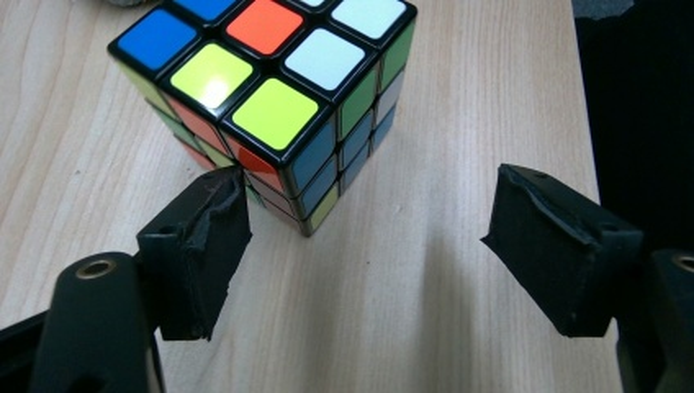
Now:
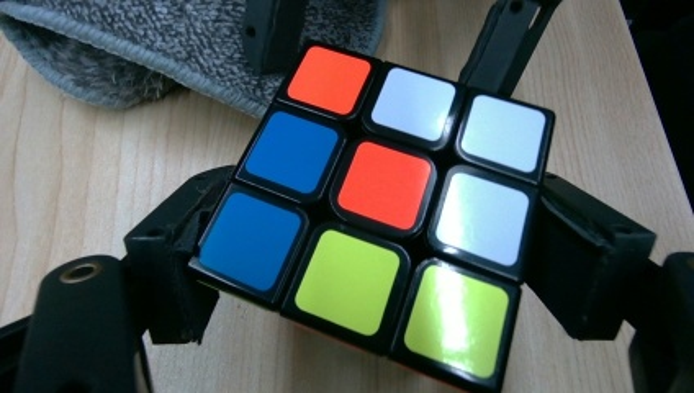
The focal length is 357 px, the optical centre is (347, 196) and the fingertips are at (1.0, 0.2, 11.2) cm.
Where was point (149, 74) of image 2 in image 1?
out of view
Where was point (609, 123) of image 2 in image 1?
[533, 60]
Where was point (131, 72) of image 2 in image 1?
out of view
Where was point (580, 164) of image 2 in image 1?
[499, 91]
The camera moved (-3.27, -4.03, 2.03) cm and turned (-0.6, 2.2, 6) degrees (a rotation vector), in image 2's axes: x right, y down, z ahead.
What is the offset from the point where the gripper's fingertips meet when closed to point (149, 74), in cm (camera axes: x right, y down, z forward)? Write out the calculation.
In image 1: out of view, so can't triangulate
Depth by eye: about 12.8 cm
Right of the camera = (x - centre x) * depth / focal length = (149 - 347) * 12.8 / 357 = -7.1 cm
Down from the camera = (y - centre y) * depth / focal length = (74 - 196) * 12.8 / 357 = -4.4 cm
From the fingertips = (right, down, depth) - fingertips = (-7.1, -4.4, 12.8) - (1.0, 0.2, 11.2) = (-8.1, -4.6, 1.6) cm
Would closing now pinch that exact spot? no
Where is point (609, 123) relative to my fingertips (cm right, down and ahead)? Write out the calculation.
In image 1: (533, 60)
Lens distortion: small
Without the rotation = (533, 60) rotated by (0.6, -2.2, -6) degrees = (502, 40)
Disparity in x = 502 - 609 = -107 px
Pixels from centre = 502 - 347 = 155 px
Depth = (focal length * move right - pixels from centre * move ahead) / disparity = (357 * (-3.27) - 155 * 2.03) / (-107) = (-1167.39 - 314.65) / (-107) = -1482.04 / (-107) = 13.9 cm
Right of the camera: about 10.4 cm
Down from the camera: about -2.9 cm
From the fingertips = (right, down, depth) - fingertips = (10.4, -2.9, 13.9) - (1.0, 0.2, 11.2) = (9.4, -3.1, 2.7) cm
Would closing now pinch that exact spot? no
